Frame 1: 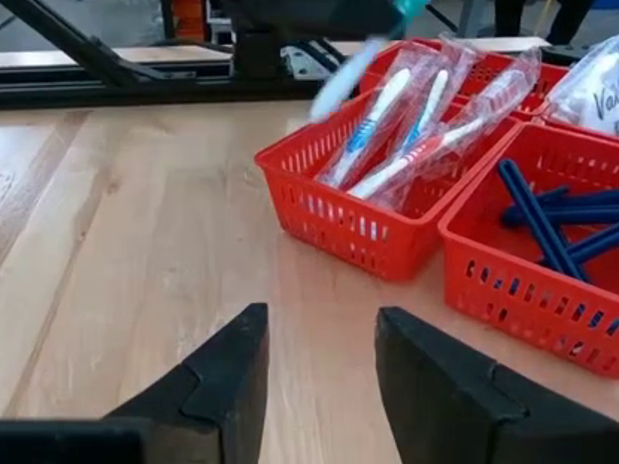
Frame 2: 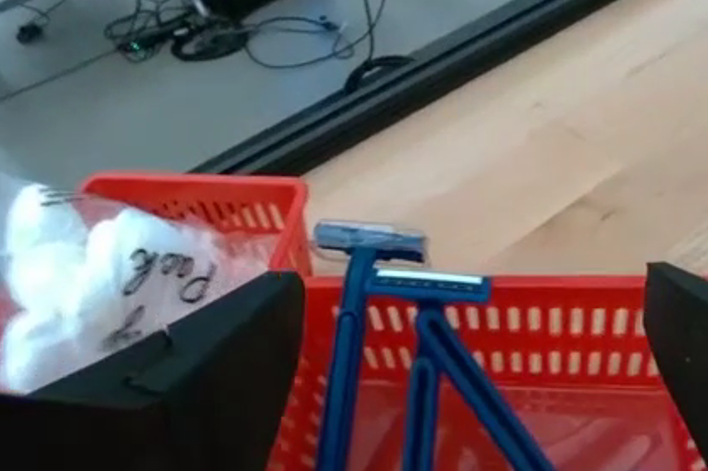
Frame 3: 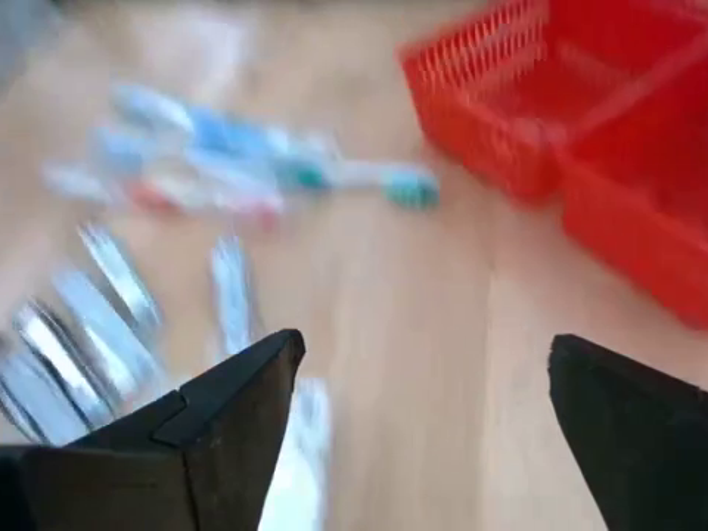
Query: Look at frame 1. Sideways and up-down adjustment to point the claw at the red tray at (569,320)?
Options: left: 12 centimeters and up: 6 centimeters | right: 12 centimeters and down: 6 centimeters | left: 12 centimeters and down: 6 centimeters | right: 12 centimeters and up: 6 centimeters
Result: right: 12 centimeters and down: 6 centimeters
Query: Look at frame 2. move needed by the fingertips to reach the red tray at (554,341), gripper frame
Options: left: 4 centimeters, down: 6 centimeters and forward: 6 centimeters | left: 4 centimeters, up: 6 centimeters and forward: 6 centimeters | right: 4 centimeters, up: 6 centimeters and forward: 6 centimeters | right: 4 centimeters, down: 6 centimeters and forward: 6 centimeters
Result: right: 4 centimeters, down: 6 centimeters and forward: 6 centimeters
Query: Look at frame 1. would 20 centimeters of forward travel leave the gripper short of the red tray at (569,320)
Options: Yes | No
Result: No
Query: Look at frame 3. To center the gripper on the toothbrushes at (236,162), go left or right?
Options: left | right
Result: left
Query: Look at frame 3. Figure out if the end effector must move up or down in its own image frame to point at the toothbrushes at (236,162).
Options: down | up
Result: up
